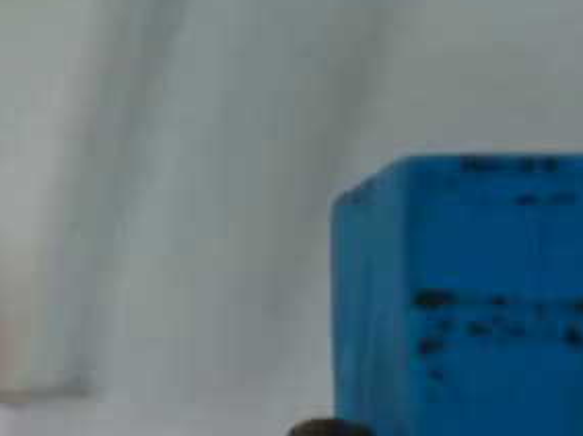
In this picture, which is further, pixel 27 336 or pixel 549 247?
pixel 27 336

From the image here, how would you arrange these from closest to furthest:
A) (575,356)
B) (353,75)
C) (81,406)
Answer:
(575,356)
(81,406)
(353,75)

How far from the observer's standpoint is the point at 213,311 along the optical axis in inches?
12.24

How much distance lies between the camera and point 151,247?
315mm

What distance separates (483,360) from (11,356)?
8.95 inches

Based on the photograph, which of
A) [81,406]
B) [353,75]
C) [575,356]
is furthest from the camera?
[353,75]

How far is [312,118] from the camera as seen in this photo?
1.066 ft

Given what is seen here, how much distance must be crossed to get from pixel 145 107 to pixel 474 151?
85 mm

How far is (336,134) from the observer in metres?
0.324

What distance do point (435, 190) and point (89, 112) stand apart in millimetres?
236

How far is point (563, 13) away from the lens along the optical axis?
332 mm

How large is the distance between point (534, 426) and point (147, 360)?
0.716 feet

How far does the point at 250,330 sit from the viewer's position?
309 mm

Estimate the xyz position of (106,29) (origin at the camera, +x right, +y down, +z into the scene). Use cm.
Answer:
(-4.9, -5.1, 33.2)

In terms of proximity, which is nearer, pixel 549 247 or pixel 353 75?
pixel 549 247

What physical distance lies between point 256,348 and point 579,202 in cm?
21.2

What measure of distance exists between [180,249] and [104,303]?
2.3 centimetres

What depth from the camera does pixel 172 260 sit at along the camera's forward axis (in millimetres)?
315

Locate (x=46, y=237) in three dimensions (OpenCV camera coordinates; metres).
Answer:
(-0.062, 0.005, 0.316)

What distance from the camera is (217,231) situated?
0.317 meters

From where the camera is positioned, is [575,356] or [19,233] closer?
[575,356]

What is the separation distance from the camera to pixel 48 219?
1.042ft

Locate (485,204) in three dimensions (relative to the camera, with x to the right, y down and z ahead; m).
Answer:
(0.015, -0.001, 0.100)
